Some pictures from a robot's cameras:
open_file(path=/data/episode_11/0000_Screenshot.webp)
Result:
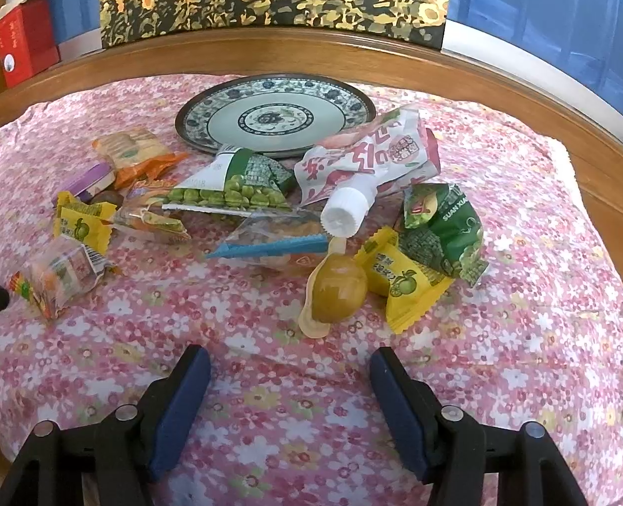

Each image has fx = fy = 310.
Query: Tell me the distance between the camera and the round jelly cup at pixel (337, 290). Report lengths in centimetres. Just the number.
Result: 10.7
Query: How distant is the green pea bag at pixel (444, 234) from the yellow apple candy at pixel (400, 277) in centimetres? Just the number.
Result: 3.0
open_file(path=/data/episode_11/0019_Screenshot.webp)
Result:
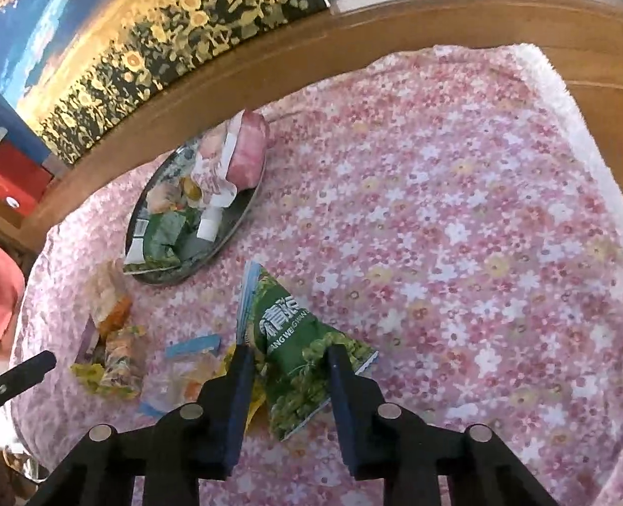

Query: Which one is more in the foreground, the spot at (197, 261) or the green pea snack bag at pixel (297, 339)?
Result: green pea snack bag at pixel (297, 339)
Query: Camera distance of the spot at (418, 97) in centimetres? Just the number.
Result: 20.6
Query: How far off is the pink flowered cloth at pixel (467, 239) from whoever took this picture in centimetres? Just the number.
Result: 14.3
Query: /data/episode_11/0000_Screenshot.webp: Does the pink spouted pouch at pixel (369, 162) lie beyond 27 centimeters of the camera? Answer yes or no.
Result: no
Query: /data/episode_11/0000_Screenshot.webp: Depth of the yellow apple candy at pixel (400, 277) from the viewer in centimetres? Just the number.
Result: 12.2
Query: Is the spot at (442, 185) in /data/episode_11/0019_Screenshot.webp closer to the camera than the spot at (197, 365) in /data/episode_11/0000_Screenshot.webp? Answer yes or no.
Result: no
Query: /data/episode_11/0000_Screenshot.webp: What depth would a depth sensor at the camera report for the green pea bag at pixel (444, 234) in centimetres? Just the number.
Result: 12.7
